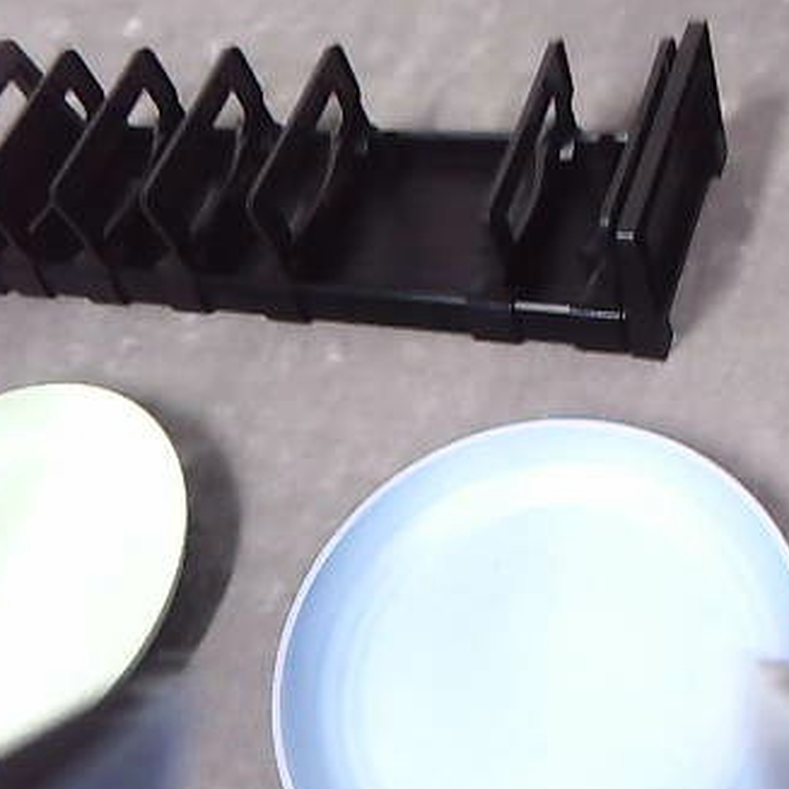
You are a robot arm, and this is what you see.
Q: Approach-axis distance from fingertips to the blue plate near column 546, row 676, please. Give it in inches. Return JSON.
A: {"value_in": 9}
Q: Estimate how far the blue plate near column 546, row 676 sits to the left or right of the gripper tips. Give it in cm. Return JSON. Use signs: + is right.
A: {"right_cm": 2}
